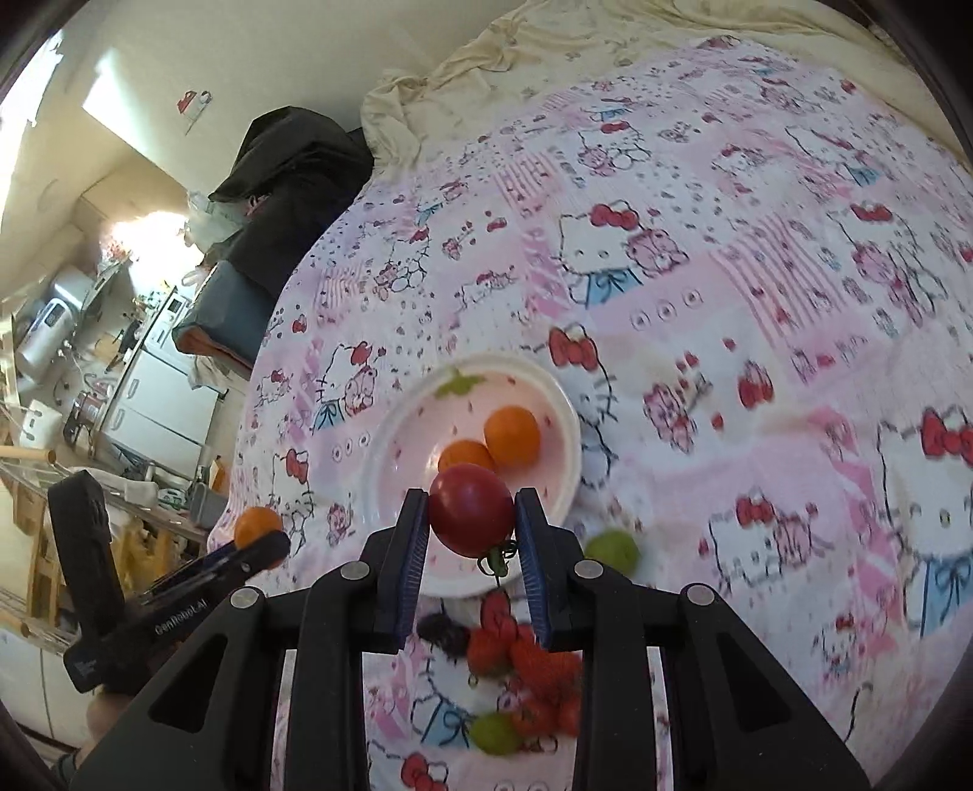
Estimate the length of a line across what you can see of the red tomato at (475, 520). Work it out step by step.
Real size ≈ 3.0 cm
Opposite edges: (449, 467), (490, 550)
Apparent size = √((490 − 449)² + (550 − 467)²) = 93 px
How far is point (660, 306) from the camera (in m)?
0.245
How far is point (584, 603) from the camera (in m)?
0.068
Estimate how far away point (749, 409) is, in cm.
18.6
